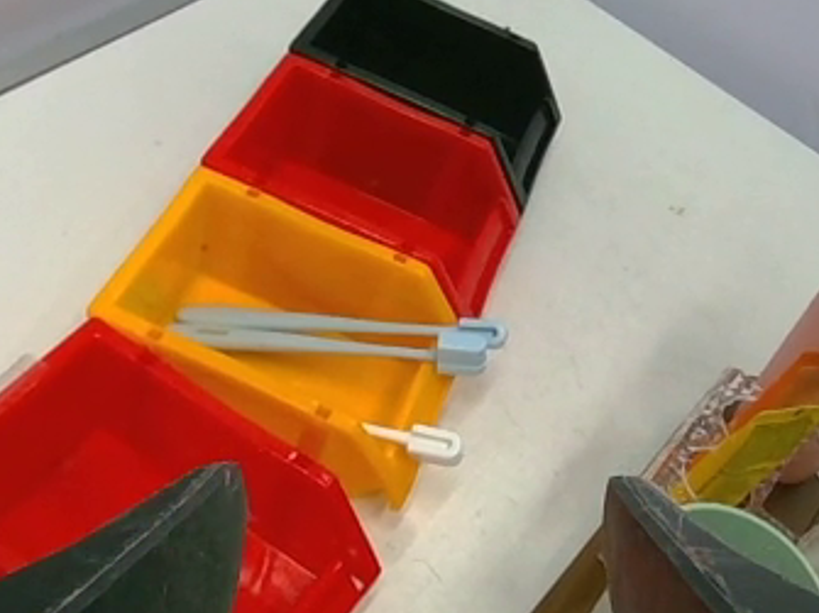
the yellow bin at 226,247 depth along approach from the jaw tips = 33.1 centimeters.
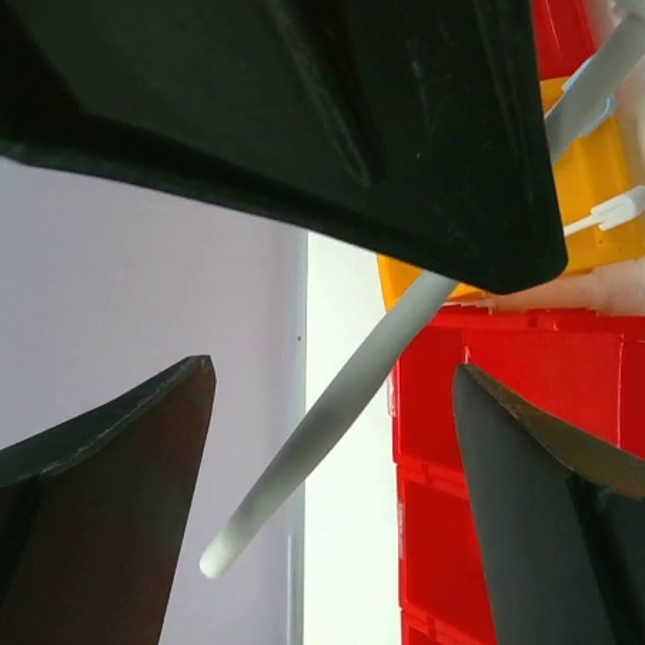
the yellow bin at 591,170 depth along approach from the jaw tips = 20.5 centimeters.
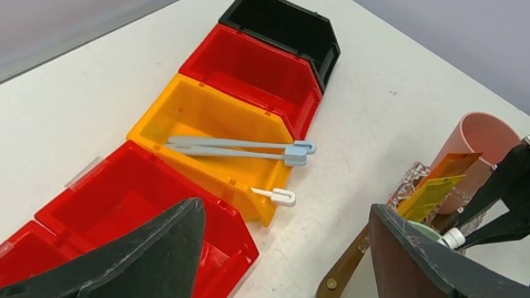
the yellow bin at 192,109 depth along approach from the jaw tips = 32.4 centimeters.
